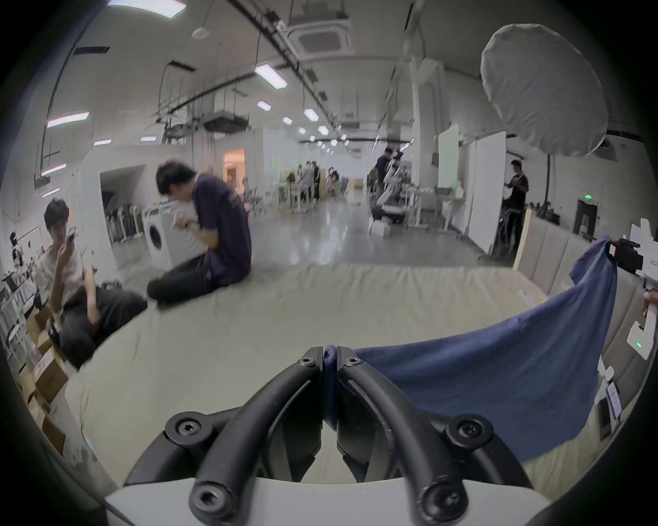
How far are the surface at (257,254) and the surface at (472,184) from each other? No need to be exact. 3.7 m
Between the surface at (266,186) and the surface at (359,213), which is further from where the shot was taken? the surface at (266,186)
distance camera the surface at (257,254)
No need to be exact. 2.6 m
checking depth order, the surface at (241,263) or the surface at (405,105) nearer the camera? the surface at (241,263)
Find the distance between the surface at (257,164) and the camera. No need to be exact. 5.8 m
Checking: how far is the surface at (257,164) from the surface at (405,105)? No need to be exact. 5.5 m
